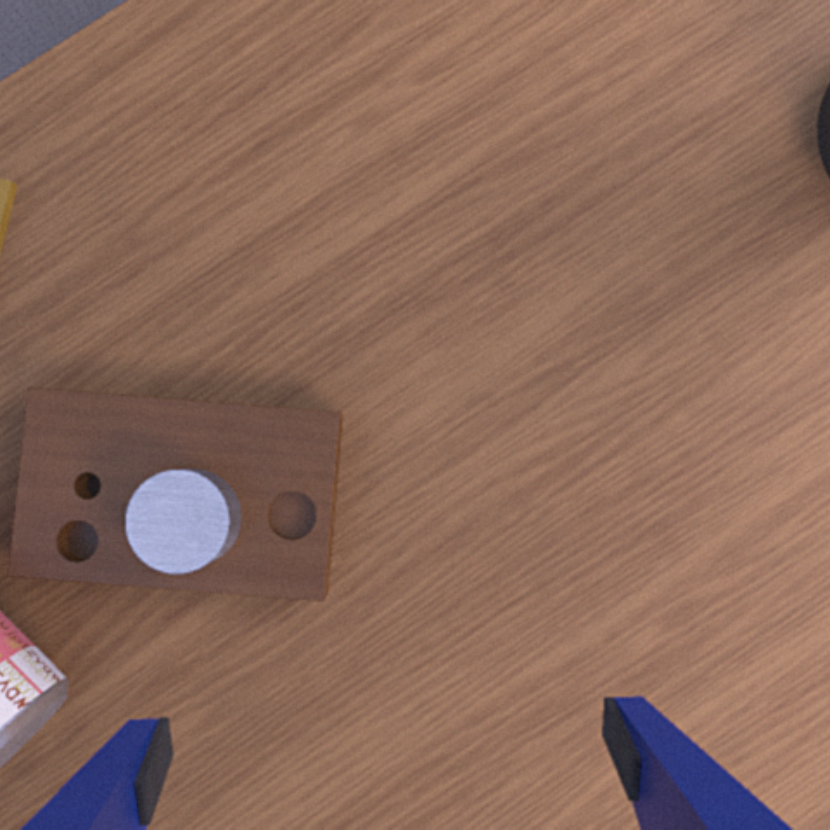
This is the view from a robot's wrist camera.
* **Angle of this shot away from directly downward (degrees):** 4 degrees
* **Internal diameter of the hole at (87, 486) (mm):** 11 millimeters
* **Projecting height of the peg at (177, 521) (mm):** 24 millimeters
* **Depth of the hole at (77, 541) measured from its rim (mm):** 11 millimeters
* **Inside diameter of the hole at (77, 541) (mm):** 17 millimeters
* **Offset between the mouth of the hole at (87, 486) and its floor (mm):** 14 millimeters
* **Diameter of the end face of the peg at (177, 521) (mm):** 38 millimeters
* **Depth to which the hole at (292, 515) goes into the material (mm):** 6 millimeters
